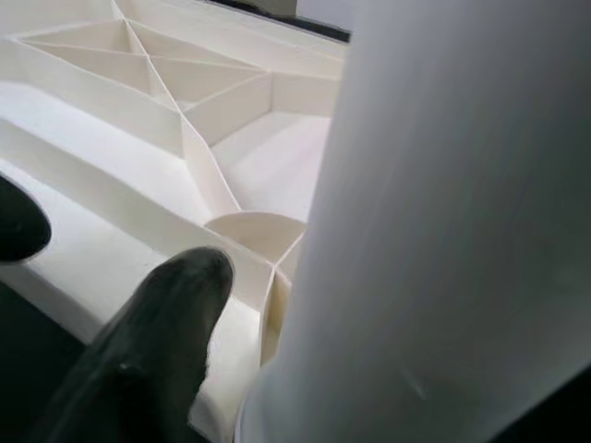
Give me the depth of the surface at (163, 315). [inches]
2.5 inches
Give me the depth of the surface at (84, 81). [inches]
8.4 inches
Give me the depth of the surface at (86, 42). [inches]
11.2 inches
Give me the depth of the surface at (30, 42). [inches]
9.5 inches
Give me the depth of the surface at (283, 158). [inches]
8.4 inches
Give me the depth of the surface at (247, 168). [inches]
7.8 inches
